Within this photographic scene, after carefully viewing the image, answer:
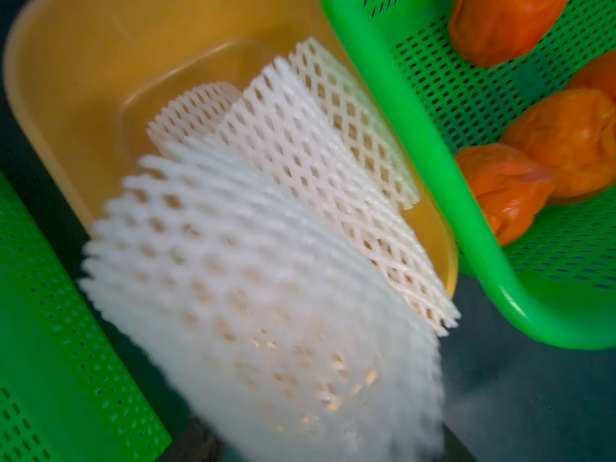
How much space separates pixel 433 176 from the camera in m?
0.111

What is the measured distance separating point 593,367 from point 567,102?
0.223 m

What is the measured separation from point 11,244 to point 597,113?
36.4cm

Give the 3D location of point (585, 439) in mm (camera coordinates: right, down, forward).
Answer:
(252, 177, 217)

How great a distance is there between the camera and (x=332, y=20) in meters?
0.114

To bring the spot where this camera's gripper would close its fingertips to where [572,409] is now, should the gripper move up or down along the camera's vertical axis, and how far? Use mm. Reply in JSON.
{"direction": "down", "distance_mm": 95}

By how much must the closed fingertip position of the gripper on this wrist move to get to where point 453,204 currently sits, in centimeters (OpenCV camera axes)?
(6.1, -6.6, 1.9)

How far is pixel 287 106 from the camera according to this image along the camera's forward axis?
11.8 cm

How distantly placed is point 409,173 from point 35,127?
7.02 inches

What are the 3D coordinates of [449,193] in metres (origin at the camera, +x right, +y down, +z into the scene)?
(0.061, -0.015, 0.111)

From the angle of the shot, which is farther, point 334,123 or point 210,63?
point 210,63

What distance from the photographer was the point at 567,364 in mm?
219

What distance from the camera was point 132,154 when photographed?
18.2 centimetres

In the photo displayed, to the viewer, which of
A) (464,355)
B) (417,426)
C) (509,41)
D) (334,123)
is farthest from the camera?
(464,355)

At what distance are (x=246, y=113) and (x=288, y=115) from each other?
1.9 cm

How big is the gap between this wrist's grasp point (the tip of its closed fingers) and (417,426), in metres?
0.036

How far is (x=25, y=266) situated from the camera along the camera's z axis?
0.153 m

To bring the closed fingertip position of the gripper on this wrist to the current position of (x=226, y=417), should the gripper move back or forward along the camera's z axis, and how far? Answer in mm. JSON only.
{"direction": "back", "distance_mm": 18}

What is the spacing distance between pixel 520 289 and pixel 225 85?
20.9 cm

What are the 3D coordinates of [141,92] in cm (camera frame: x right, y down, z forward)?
(-11.2, -8.7, 18.2)

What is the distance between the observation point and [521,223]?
0.482 feet

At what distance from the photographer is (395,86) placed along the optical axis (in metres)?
0.110

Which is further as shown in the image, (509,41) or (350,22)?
(509,41)

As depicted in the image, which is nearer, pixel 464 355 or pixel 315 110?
pixel 315 110

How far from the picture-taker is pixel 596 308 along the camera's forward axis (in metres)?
0.133

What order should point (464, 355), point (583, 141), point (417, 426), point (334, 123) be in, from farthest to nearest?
point (464, 355) > point (583, 141) > point (334, 123) > point (417, 426)

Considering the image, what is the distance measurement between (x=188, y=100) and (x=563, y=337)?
24.9 cm
